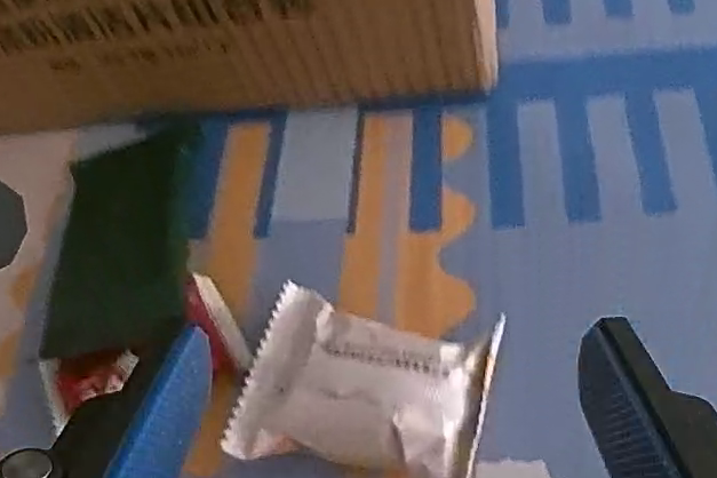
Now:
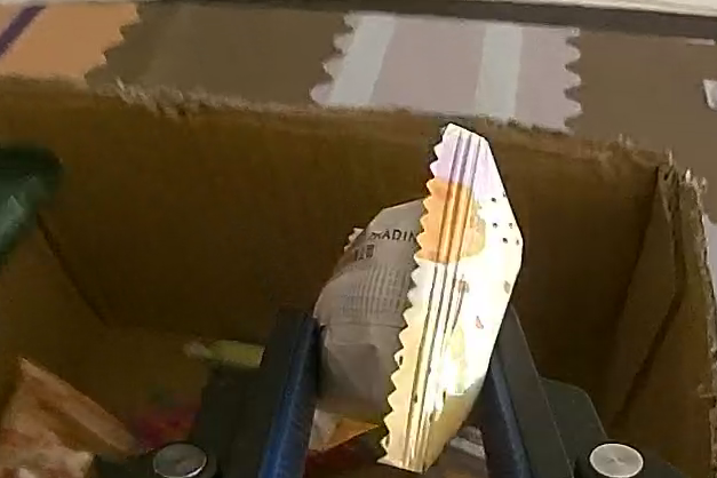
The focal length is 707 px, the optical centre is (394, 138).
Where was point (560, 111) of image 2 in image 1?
out of view
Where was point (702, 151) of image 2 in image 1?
out of view
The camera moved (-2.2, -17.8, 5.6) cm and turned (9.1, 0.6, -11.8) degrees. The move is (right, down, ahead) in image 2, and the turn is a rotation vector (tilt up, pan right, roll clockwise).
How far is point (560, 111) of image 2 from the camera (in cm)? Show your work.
Match in image 1: out of view, so can't triangulate
Depth ≈ 41.1 cm
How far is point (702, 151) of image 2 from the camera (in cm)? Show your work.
Match in image 1: out of view, so can't triangulate
Depth ≈ 37.8 cm
